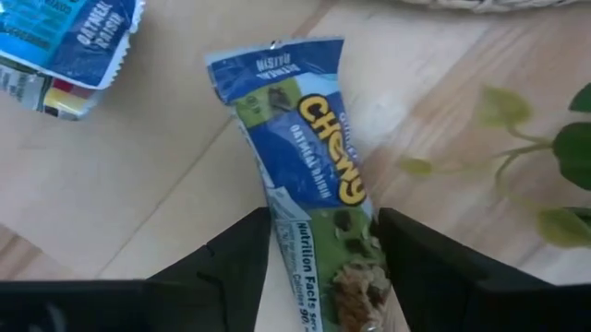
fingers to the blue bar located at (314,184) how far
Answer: Approximately 1.0 inches.
